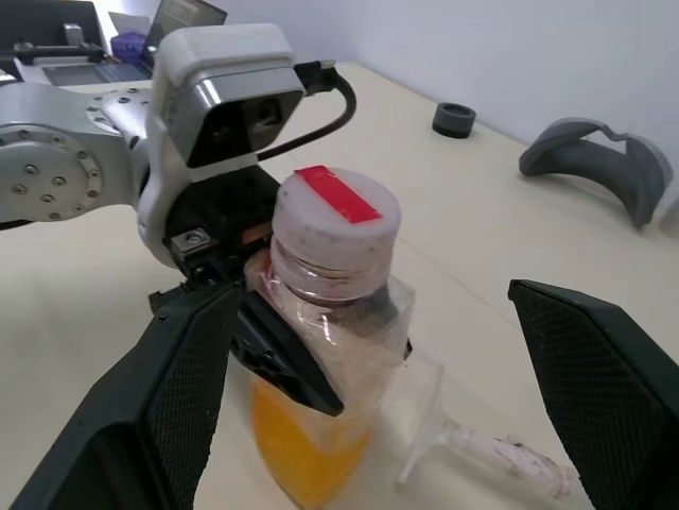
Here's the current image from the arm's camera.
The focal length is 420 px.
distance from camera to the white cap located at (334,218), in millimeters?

about 114 millimeters

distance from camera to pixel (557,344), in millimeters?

about 84 millimeters

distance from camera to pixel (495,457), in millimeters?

about 222 millimeters

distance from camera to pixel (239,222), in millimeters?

about 158 millimeters

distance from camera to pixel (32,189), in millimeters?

about 195 millimeters

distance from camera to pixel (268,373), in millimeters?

about 140 millimeters

